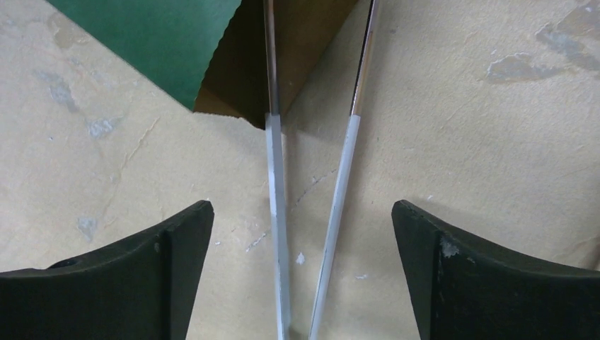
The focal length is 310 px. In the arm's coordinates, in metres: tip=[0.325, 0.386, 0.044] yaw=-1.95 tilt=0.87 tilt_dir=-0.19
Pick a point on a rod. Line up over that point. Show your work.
Rod: pixel (342, 162)
Going straight down, the gripper lands at: (313, 199)
Offset right in the image ≈ 0.017 m
Offset up in the image ≈ 0.021 m
Image right, in the arm's axes = (cos(yaw), sin(yaw)) = (cos(-1.95), sin(-1.95)) = (-0.370, -0.929)
Image up, in the arm's axes = (-sin(yaw), cos(yaw)) = (0.929, -0.370)
Move = offset right · image right + offset up · image up = 0.017 · (-0.370, -0.929) + 0.021 · (0.929, -0.370) = (0.013, -0.024) m
Target = tip + move = (0.325, 0.386) + (0.013, -0.024) = (0.338, 0.362) m
Distance to move = √(0.013² + (-0.024)²) = 0.027 m
Lined up already (within 0.02 m)? 0.027 ≥ 0.02, so no
